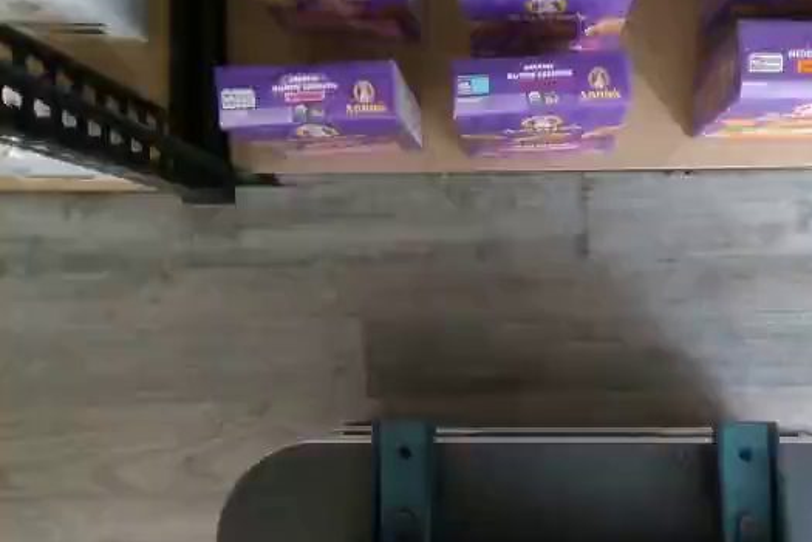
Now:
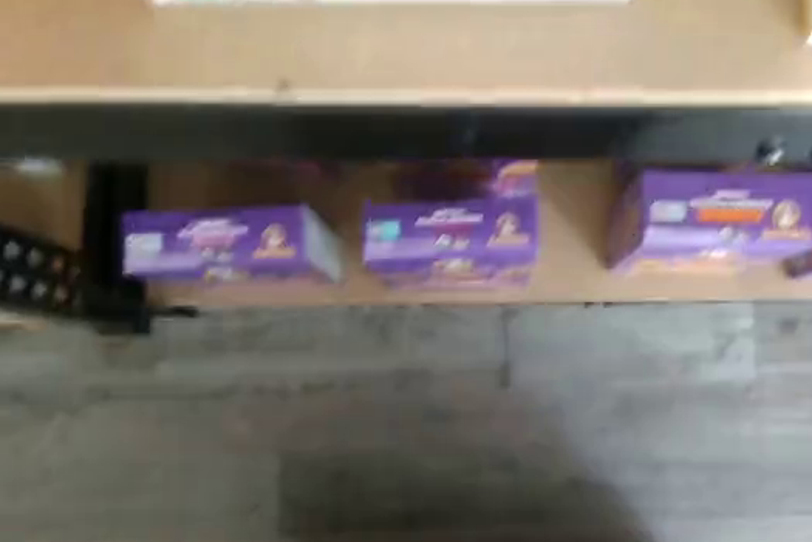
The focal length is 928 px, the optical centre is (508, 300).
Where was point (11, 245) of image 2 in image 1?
[109, 99]
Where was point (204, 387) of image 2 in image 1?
[290, 255]
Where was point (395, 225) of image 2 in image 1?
[484, 80]
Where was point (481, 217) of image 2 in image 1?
[571, 72]
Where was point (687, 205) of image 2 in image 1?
[786, 55]
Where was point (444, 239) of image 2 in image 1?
[534, 95]
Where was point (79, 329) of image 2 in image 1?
[170, 194]
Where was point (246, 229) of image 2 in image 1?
[336, 86]
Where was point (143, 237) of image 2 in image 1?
[236, 91]
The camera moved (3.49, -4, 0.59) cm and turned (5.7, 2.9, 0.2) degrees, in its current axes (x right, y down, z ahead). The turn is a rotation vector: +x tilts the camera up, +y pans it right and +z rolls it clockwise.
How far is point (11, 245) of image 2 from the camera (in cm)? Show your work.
Match in image 1: (109, 99)
Lens distortion: small
Without the rotation = (109, 99) rotated by (-5.7, -2.9, -0.2) degrees = (59, 192)
Shift in y = 192 - 245 = -53 px
Pixels from centre = 192 - 300 = -108 px
Depth = (focal length × move down - pixels from centre × move ahead) / shift = (928 × (-4) - (-108) × 0.59) / (-53) = (-3712 - (-63.72)) / (-53) = -3648.28 / (-53) = 68.8 cm
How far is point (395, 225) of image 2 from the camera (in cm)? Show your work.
Match in image 1: (484, 80)
Lens distortion: small
Without the rotation = (484, 80) rotated by (-5.7, -2.9, -0.2) degrees = (437, 175)
Shift in y = 175 - 225 = -50 px
Pixels from centre = 175 - 300 = -125 px
Depth = (focal length × move down - pixels from centre × move ahead) / shift = (928 × (-4) - (-125) × 0.59) / (-50) = (-3712 - (-73.75)) / (-50) = -3638.25 / (-50) = 72.8 cm
